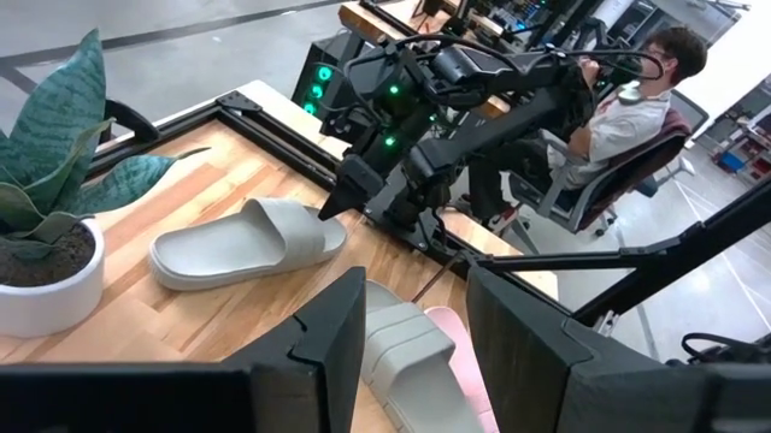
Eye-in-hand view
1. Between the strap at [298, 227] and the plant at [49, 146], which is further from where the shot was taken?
The strap.
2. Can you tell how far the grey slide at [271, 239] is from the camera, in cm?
51.5 centimeters.
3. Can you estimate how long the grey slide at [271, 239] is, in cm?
24.7 centimeters.
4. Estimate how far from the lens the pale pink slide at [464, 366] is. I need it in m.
0.526 meters.
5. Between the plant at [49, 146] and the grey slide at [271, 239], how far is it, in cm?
25.3 centimeters.
